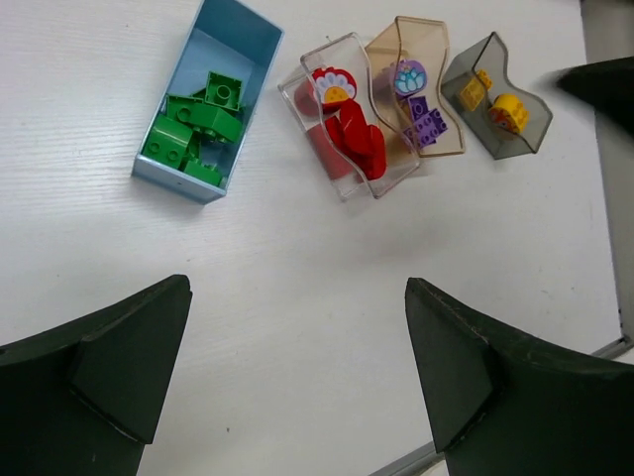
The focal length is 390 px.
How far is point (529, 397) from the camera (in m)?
0.064
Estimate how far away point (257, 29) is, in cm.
36.1
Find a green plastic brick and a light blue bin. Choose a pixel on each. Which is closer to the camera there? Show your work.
Green plastic brick: pixel (170, 136), depth: about 33.4 cm
Light blue bin: pixel (232, 42), depth: about 39.0 cm
Compare the depths: 33.4 < 39.0
Answer: green plastic brick
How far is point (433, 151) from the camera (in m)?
0.518
